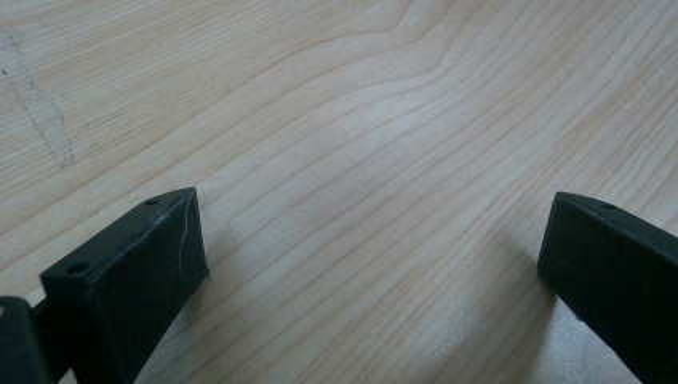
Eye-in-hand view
How far is the surface at x=53, y=216 from me, looking through this camera, in mm?
=> 104
Checking: how far is the surface at x=482, y=308 from my camera right now, in mm?
=> 92
How far apart are the surface at x=482, y=308 and the surface at x=392, y=120 in real space, point to point, in mm?
=> 63
Give the depth of the surface at x=357, y=68 relative to the camera. Measure in mm.
=> 127
